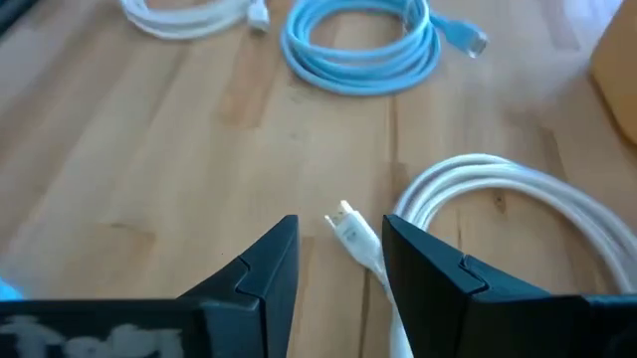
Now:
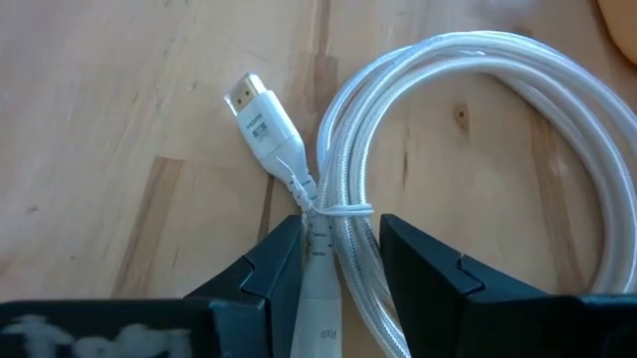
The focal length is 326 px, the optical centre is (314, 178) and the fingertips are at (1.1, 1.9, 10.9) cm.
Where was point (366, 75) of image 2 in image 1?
[427, 177]
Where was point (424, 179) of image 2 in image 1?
[474, 248]
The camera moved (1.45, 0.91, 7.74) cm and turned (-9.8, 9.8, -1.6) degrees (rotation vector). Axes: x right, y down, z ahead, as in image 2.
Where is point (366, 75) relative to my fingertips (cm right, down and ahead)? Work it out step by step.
Match in image 1: (427, 177)
Lens distortion: small
Without the rotation = (427, 177) rotated by (9.8, -9.8, 1.6) degrees = (369, 124)
Disparity in y = 124 - 75 = 49 px
Pixels from centre = 124 - 178 = -54 px
Depth = (focal length · move down - pixels from centre · move ahead) / disparity = (326 · 0.91 - (-54) · 7.74) / 49 = (296.66 - (-417.96)) / 49 = 714.62 / 49 = 14.6 cm
Right of the camera = (x - centre x) · depth / focal length = (366 - 314) · 14.6 / 326 = 2.3 cm
Down from the camera = (y - centre y) · depth / focal length = (75 - 178) · 14.6 / 326 = -4.6 cm
Offset = (right, down, depth) - fingertips = (2.3, -4.6, 14.6) - (1.1, 1.9, 10.9) = (1.2, -6.5, 3.7) cm
Would the fingertips close on that exact spot? no
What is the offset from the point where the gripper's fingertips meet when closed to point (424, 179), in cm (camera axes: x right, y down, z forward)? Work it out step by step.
Match in image 1: (474, 248)
Lens distortion: small
Without the rotation = (474, 248) rotated by (9.8, -9.8, 1.6) degrees = (406, 192)
Disparity in x = 406 - 424 = -18 px
Pixels from centre = 406 - 314 = 92 px
Depth = (focal length · move right - pixels from centre · move ahead) / disparity = (326 · 1.45 - 92 · 7.74) / (-18) = (472.7 - 712.08) / (-18) = -239.38 / (-18) = 13.3 cm
Right of the camera = (x - centre x) · depth / focal length = (424 - 314) · 13.3 / 326 = 4.5 cm
Down from the camera = (y - centre y) · depth / focal length = (179 - 178) · 13.3 / 326 = 0.0 cm
Offset = (right, down, depth) - fingertips = (4.5, 0.0, 13.3) - (1.1, 1.9, 10.9) = (3.4, -1.9, 2.4) cm
Would the fingertips close on that exact spot? no
